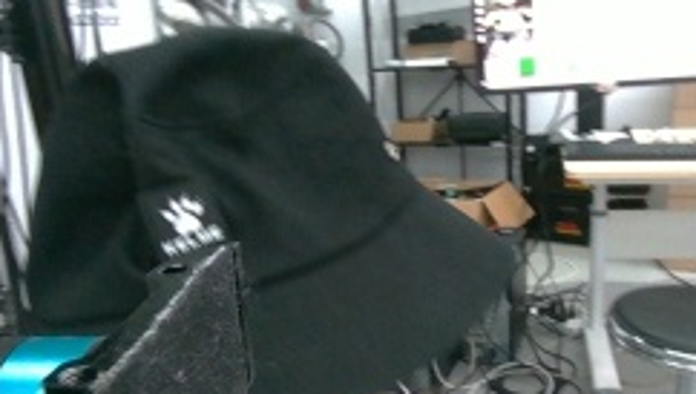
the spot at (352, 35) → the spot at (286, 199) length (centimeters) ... 327
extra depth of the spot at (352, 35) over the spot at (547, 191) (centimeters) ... 76
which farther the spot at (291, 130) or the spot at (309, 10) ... spot at (309, 10)
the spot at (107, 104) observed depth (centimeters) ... 30
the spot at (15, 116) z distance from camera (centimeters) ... 150
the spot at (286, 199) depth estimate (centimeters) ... 29
